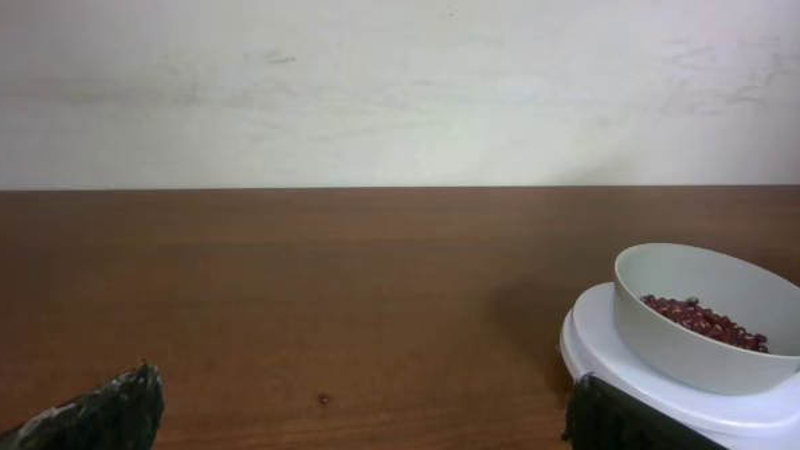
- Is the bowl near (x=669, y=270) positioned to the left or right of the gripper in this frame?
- Right
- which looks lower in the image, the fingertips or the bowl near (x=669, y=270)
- The fingertips
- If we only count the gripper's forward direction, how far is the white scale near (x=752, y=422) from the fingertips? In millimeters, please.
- Around 112 mm
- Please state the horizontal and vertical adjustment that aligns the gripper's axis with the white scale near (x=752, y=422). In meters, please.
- 0.224 m to the right; 0.135 m down
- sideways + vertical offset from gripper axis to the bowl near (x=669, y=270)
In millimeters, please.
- 232 mm to the right; 96 mm down
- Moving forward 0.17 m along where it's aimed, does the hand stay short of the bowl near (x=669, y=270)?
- Yes
